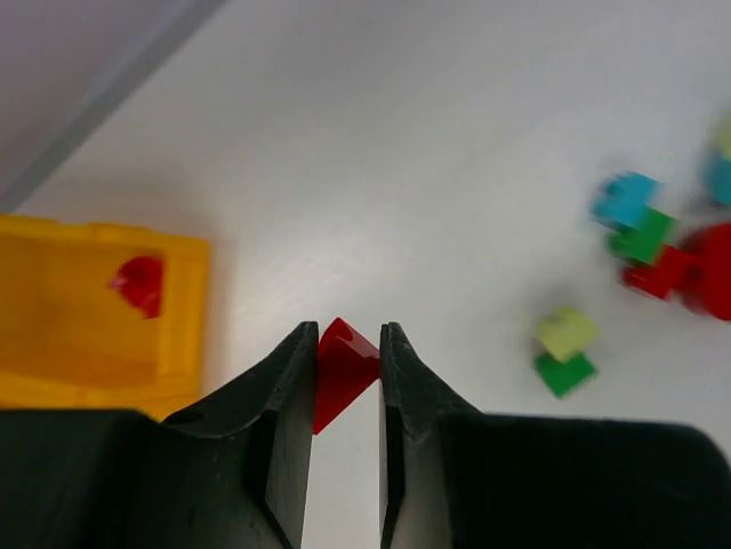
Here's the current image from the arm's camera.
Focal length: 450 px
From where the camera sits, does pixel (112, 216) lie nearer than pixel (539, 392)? No
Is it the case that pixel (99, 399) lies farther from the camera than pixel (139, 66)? No
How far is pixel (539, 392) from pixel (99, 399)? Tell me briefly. Close to 0.311 metres.
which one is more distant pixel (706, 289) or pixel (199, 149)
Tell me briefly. Looks like pixel (199, 149).
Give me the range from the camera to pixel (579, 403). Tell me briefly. Roughly 0.318 metres from the viewpoint.
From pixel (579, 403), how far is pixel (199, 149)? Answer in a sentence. My estimate is 0.355 metres.
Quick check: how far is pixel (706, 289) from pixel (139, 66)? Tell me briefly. approx 0.458 metres
